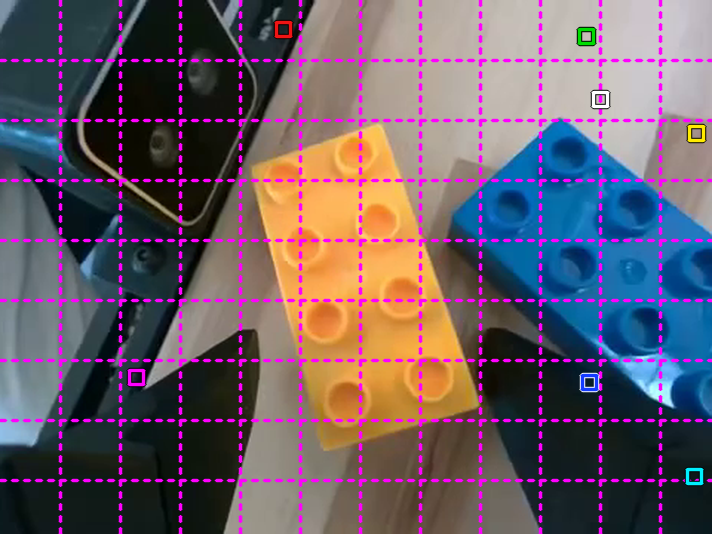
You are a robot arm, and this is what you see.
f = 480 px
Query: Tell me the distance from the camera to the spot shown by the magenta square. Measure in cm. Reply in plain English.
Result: Maybe 10.6 cm.
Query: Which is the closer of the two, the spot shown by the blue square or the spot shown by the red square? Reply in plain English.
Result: the spot shown by the blue square
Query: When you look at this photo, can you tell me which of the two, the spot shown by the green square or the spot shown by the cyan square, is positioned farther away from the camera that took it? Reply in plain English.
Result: I think the spot shown by the green square.
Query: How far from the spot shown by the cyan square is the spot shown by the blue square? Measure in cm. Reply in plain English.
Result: Straight line: 2.5 cm.
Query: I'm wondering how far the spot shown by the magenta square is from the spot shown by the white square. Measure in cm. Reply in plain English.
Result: Roughly 12.1 cm.
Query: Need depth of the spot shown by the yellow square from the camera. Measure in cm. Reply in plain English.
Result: Somewhere near 10.5 cm.
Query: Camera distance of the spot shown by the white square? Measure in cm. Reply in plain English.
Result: Looks like 10.9 cm.
